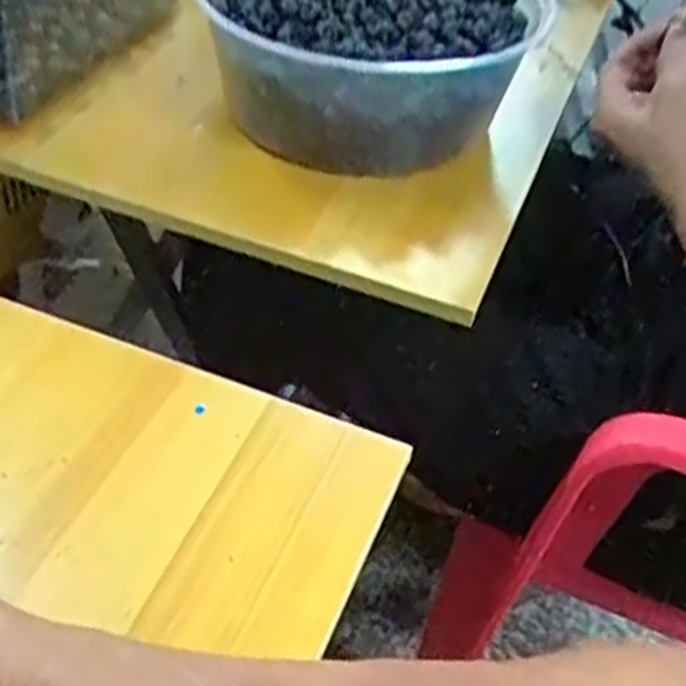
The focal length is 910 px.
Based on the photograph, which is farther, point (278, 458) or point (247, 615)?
point (278, 458)

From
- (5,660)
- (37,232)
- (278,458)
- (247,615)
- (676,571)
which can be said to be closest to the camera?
(5,660)

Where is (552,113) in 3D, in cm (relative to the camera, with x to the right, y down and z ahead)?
(16.7, -18.4, 75.1)

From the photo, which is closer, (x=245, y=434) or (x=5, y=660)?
(x=5, y=660)

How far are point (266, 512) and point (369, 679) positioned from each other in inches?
7.44

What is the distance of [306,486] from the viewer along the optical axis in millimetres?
408

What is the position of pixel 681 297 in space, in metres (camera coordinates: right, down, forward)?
(0.210, -0.028, 0.583)

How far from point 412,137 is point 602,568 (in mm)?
328

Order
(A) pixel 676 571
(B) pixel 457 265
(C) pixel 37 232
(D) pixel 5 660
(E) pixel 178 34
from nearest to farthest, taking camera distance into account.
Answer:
(D) pixel 5 660 → (B) pixel 457 265 → (A) pixel 676 571 → (E) pixel 178 34 → (C) pixel 37 232

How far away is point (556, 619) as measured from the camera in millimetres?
974

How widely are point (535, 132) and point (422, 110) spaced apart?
0.666 feet

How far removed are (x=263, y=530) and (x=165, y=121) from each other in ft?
1.265

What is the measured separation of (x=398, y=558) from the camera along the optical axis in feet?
3.226

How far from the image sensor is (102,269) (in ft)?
3.964

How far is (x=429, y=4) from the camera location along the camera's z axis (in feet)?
2.234

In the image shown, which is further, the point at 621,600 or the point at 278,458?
the point at 621,600

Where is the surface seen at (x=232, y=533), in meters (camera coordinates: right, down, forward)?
(-0.048, 0.083, 0.394)

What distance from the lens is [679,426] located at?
1.742 feet

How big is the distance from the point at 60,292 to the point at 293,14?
70.9 centimetres

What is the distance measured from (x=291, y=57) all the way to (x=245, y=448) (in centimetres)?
26.8

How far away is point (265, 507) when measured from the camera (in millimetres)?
399

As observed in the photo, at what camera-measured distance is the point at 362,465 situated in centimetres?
42.4

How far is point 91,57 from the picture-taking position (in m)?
0.670
